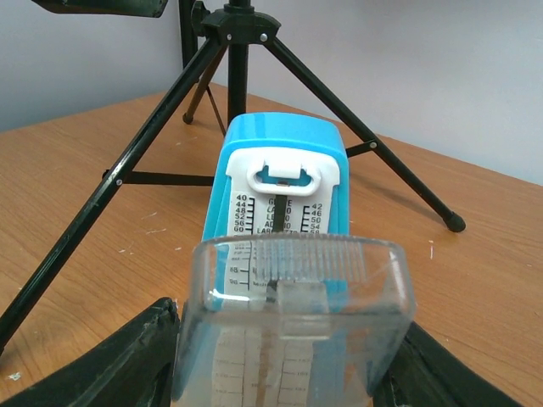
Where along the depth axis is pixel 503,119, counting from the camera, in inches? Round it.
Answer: Approximately 20 inches.
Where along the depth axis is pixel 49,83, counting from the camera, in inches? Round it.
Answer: Approximately 24 inches.
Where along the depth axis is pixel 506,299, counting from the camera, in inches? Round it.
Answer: Approximately 12 inches.
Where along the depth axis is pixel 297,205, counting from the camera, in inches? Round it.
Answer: Approximately 4 inches.
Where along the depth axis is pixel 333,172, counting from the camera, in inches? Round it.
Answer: Approximately 4 inches.
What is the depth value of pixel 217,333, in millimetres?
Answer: Approximately 65 millimetres.
